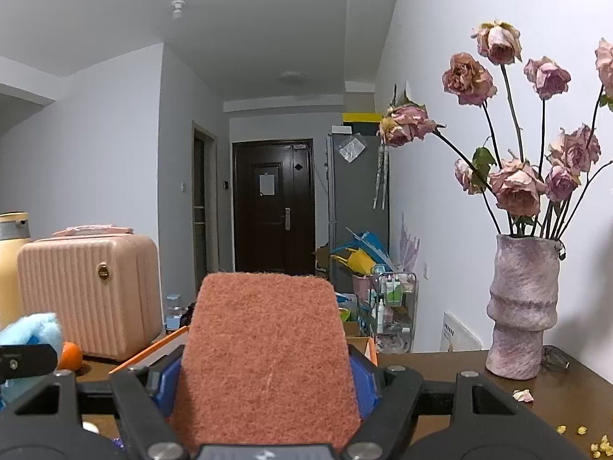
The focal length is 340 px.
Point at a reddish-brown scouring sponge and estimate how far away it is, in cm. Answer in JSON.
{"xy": [266, 373], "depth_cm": 11.7}
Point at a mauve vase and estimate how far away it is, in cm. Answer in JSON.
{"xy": [525, 287], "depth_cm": 41.3}
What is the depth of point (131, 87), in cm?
262.3
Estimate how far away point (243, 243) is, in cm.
497.4
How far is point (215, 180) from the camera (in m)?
4.18
